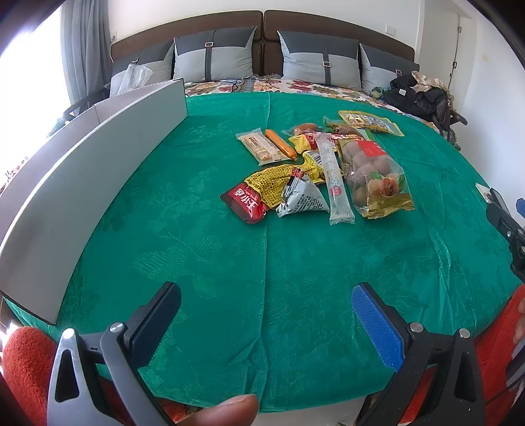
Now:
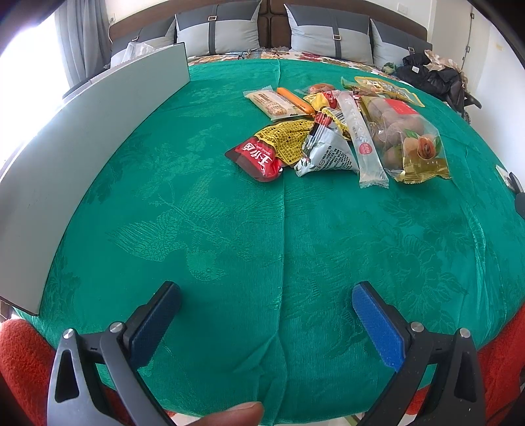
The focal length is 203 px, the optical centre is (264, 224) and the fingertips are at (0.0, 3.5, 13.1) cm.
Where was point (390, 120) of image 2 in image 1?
[359, 163]
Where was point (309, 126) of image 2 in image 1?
[290, 173]
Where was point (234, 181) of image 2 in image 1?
[228, 221]
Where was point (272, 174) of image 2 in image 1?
[258, 216]
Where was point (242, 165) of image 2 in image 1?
[234, 209]
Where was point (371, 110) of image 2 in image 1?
[345, 153]
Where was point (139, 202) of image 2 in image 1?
[150, 235]
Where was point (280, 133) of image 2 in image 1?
[265, 180]
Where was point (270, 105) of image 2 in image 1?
[258, 150]
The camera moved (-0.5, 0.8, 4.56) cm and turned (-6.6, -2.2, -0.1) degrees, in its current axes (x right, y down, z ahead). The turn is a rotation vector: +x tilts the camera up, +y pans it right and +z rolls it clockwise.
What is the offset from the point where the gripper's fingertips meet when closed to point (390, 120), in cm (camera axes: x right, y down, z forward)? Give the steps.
Same point in image 1: (359, 163)
Lens distortion: too large to triangulate
Depth ≈ 14.8 cm
Right of the camera ≈ 12.1 cm
Down from the camera ≈ -10.1 cm
From the fingertips = (right, down, depth) − fingertips = (12.1, -10.1, 14.8) − (0.0, 3.5, 13.1) = (12.1, -13.6, 1.7) cm
Would the fingertips close on that exact spot? no
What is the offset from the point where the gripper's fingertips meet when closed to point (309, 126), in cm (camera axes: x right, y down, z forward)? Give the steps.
Same point in image 1: (290, 173)
Lens distortion: too large to triangulate
Depth ≈ 18.4 cm
Right of the camera ≈ 4.5 cm
Down from the camera ≈ -9.9 cm
From the fingertips = (right, down, depth) − fingertips = (4.5, -9.9, 18.4) − (0.0, 3.5, 13.1) = (4.5, -13.4, 5.3) cm
Would the fingertips close on that exact spot? no
